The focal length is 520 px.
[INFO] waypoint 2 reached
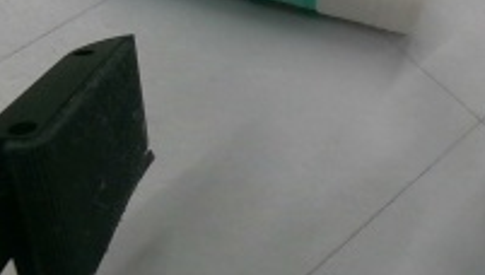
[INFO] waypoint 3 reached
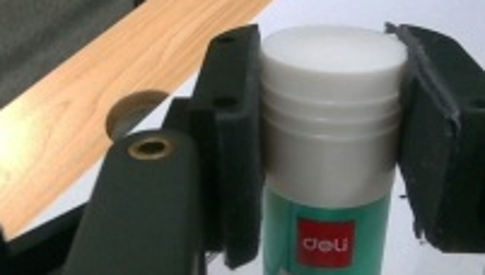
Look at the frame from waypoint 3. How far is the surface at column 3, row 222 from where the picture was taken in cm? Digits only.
29.6
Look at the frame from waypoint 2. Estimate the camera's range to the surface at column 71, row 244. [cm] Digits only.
8.0
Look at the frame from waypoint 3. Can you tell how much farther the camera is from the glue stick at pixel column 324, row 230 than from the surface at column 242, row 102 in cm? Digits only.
2.0
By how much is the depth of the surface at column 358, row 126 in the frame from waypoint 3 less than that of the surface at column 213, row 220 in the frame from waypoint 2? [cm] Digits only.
2.6
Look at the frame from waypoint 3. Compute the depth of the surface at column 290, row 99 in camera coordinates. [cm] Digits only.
9.3
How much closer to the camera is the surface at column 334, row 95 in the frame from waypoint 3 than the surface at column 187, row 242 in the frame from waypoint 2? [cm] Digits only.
2.7
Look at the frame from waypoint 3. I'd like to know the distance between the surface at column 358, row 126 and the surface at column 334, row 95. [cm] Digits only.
0.8
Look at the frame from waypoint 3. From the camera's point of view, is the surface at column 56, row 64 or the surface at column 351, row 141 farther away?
surface at column 56, row 64
